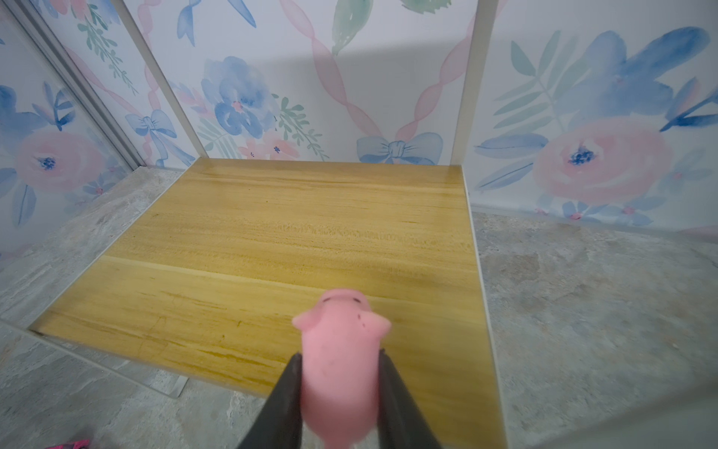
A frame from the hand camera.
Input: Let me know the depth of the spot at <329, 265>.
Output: around 0.176 meters
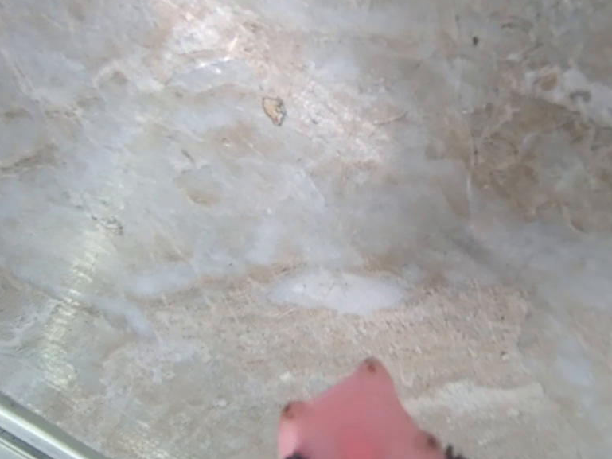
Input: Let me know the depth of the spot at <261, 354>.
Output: around 0.165 meters
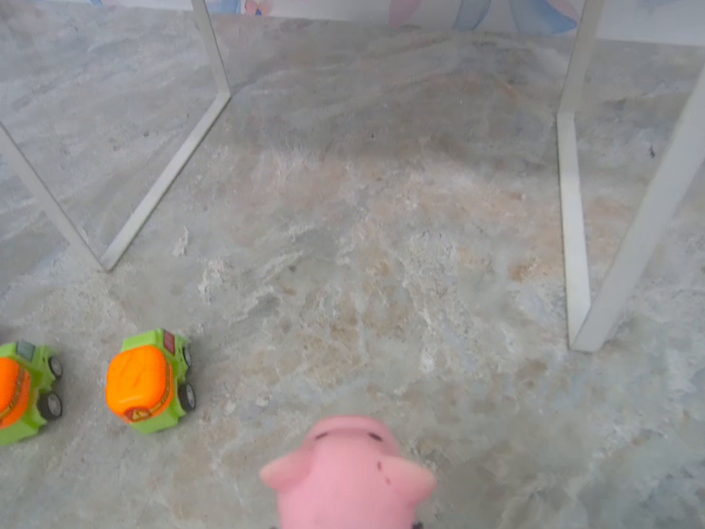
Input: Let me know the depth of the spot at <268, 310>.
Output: around 0.257 meters
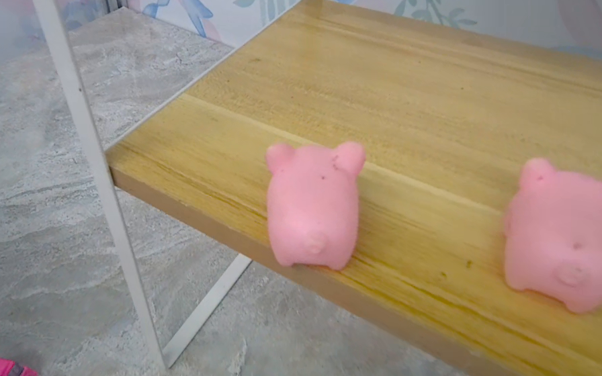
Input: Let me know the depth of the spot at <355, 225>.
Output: around 0.148 meters
